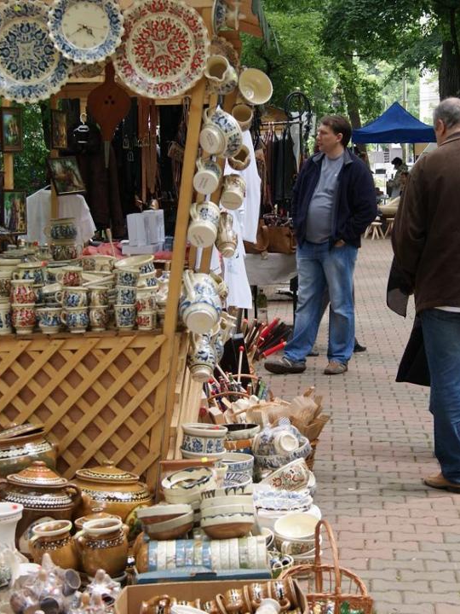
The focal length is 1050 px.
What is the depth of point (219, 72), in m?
5.125
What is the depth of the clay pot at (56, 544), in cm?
436.7
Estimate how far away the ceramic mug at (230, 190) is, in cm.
612.9
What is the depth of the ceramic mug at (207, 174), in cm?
537.9
